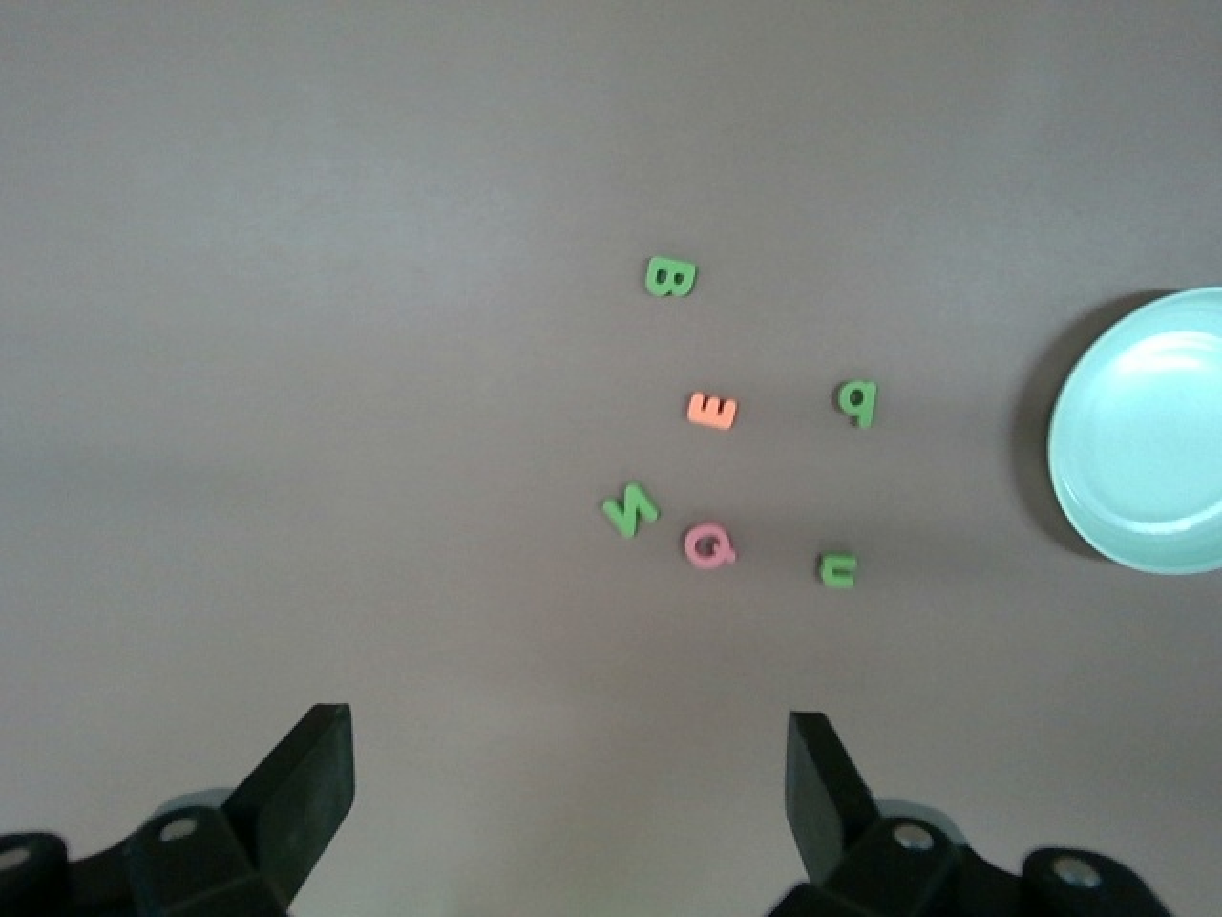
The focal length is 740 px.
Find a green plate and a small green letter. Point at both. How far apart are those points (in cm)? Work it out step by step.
Green plate: pixel (1135, 434), depth ≈ 52.3 cm
Small green letter: pixel (669, 277), depth ≈ 50.1 cm
Gap in the image plane ≈ 35.1 cm
Depth gap = 52.3 - 50.1 = 2.2 cm
Total distance = sqrt(gap in the image plane^2 + depth gap^2) = sqrt(35.1^2 + 2.2^2) = 35.2 cm
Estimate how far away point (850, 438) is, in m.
0.53
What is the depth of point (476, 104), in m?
0.48
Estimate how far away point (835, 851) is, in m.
0.12
